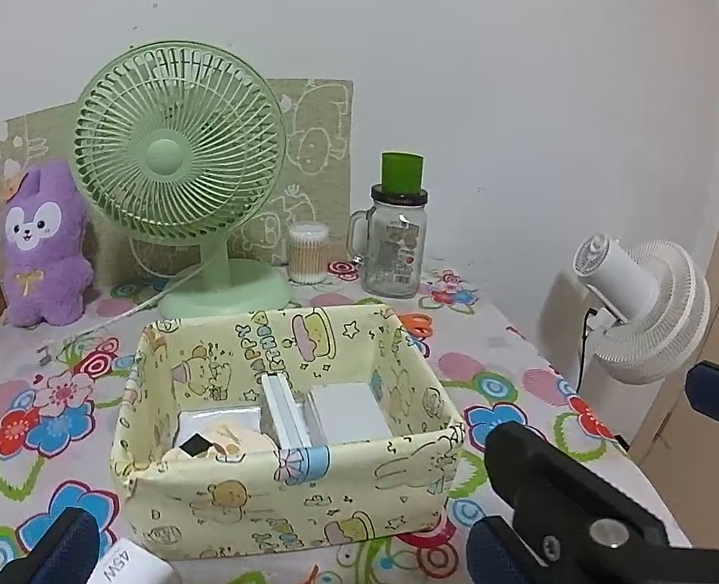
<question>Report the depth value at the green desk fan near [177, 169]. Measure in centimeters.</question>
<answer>About 37.6cm.</answer>
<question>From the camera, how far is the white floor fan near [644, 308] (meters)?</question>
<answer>About 0.696m.</answer>
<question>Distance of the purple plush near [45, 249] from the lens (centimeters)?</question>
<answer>About 45.9cm.</answer>
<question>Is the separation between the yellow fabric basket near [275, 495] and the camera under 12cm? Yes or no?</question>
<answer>no</answer>
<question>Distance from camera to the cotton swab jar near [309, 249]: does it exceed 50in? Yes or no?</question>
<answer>no</answer>
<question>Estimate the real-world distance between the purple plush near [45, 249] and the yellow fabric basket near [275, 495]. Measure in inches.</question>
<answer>Straight line: 18.2in.</answer>
